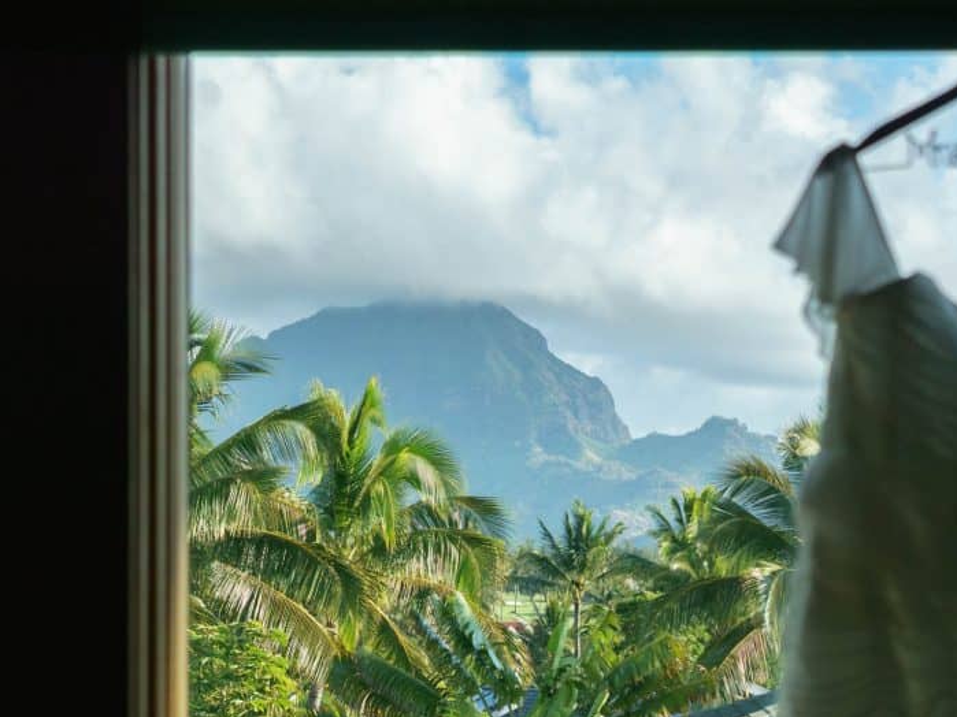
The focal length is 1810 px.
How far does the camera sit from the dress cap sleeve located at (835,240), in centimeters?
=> 224.6 centimeters
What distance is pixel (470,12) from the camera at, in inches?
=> 89.2 inches
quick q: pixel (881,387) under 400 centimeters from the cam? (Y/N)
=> Y
